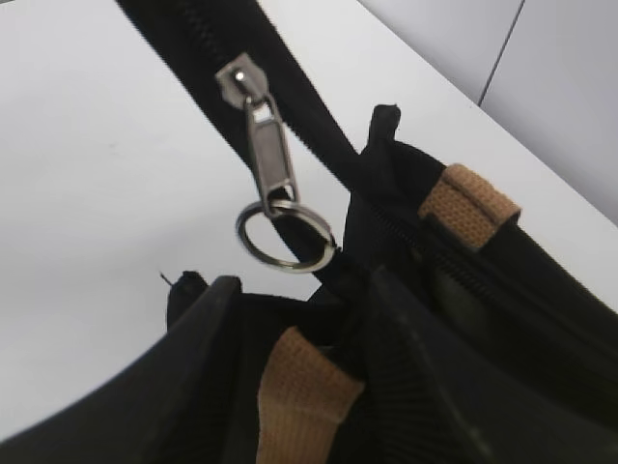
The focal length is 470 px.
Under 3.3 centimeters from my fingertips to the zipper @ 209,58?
no
